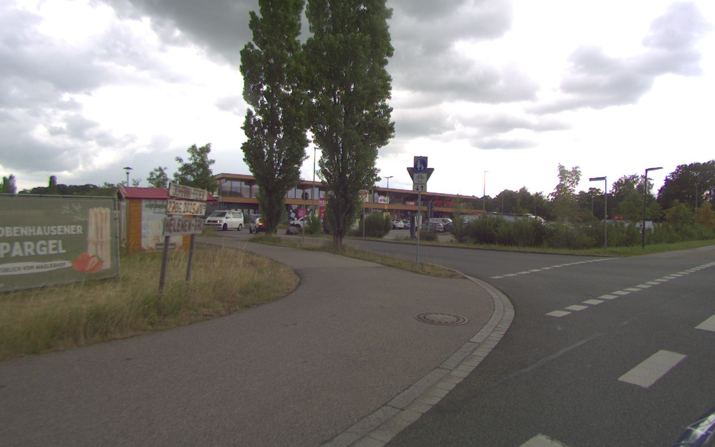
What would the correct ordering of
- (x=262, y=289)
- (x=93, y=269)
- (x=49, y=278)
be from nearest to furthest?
(x=262, y=289) < (x=49, y=278) < (x=93, y=269)

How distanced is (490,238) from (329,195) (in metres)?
14.3

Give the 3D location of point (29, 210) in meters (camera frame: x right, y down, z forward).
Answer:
(-6.51, -0.24, 8.41)

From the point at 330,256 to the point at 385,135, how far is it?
233 inches

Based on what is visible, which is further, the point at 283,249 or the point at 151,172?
the point at 151,172

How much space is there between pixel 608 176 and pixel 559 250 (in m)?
3.98

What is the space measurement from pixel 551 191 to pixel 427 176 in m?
17.2

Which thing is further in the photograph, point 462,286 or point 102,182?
point 102,182

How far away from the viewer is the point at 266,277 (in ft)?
31.9

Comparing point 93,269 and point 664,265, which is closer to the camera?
point 93,269

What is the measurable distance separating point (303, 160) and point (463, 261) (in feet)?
42.0

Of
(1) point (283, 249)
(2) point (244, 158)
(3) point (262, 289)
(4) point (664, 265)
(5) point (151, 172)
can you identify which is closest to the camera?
(3) point (262, 289)

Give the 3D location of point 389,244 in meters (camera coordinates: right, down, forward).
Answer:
(1.74, 1.11, 22.73)

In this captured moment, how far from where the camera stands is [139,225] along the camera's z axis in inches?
592

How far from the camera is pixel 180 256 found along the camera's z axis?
14184mm

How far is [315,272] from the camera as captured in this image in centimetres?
1050

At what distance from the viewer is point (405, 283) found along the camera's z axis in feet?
30.4

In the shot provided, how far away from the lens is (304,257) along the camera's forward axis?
13763mm

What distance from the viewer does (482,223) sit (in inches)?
1099

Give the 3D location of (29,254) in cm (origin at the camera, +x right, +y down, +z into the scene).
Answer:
(-649, 59, 840)

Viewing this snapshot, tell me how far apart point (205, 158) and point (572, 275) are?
2957 cm

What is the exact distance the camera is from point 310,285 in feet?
28.0

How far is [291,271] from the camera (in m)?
10.7
